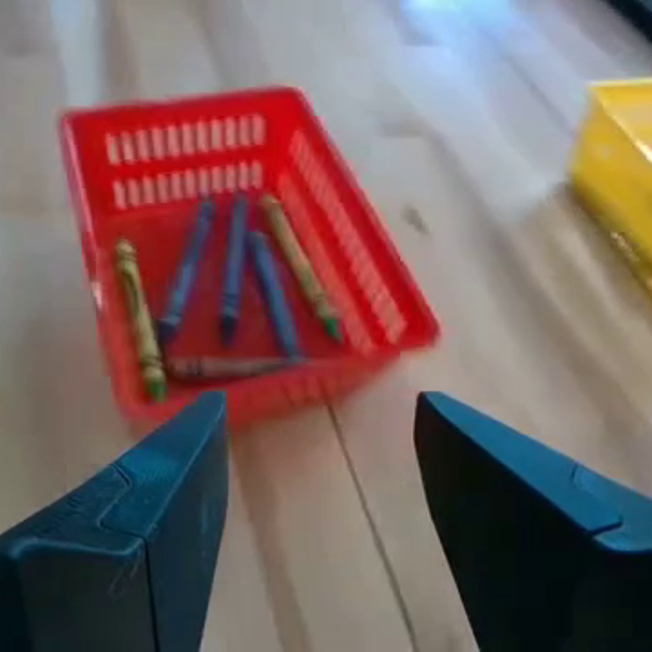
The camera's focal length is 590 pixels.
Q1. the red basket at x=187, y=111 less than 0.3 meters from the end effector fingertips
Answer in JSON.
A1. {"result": true}

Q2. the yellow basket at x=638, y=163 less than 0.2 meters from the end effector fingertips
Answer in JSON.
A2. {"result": false}

